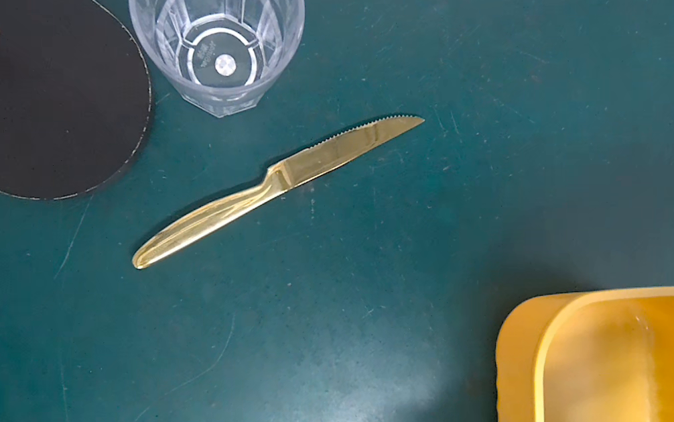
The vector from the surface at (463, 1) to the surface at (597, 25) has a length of 11.9 cm.
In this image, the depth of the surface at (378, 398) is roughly 31.8 cm.
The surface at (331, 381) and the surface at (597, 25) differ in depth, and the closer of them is the surface at (331, 381).
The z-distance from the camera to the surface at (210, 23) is 29.6 cm.
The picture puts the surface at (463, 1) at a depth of 34.5 cm.
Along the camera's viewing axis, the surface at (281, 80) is 31.2 cm out.
